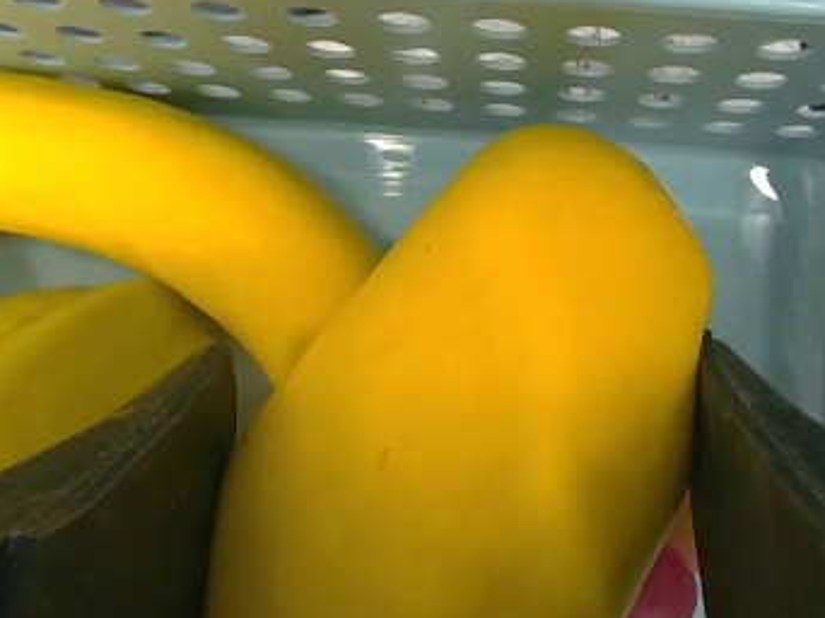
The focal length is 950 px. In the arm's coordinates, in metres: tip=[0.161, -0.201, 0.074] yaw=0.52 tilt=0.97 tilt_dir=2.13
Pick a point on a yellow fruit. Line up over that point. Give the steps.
Yellow fruit: pixel (454, 387)
Going straight down, the gripper lands at: (467, 369)
Error right in the picture: about 0.003 m
Error up in the picture: about -0.001 m
Picture right, in the arm's axes = (cos(yaw), sin(yaw)) = (cos(0.52), sin(0.52)) = (0.868, 0.497)
Picture up, in the arm's axes = (-sin(yaw), cos(yaw)) = (-0.497, 0.868)
Move = error right * picture right + error up * picture up = 0.003 * (0.868, 0.497) + (-0.001) * (-0.497, 0.868) = (0.003, 0.001) m
Goal = tip + move = (0.161, -0.201) + (0.003, 0.001) = (0.164, -0.200) m
Distance to move = sqrt(0.003^2 + 0.001^2) = 0.003 m
Lined up before the move (within 0.02 m)? 0.003 < 0.02, so yes
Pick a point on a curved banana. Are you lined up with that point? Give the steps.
Curved banana: pixel (44, 177)
Going straight down, the gripper lands at: (467, 369)
Error right in the picture: about -0.084 m
Error up in the picture: about 0.037 m
Picture right, in the arm's axes = (cos(yaw), sin(yaw)) = (cos(0.52), sin(0.52)) = (0.868, 0.497)
Picture up, in the arm's axes = (-sin(yaw), cos(yaw)) = (-0.497, 0.868)
Move = error right * picture right + error up * picture up = -0.084 * (0.868, 0.497) + 0.037 * (-0.497, 0.868) = (-0.091, -0.010) m
Goal = tip + move = (0.161, -0.201) + (-0.091, -0.010) = (0.070, -0.211) m
Distance to move = sqrt((-0.091)^2 + (-0.010)^2) = 0.092 m
Lined up (within 0.02 m)? 0.092 >= 0.02, so no
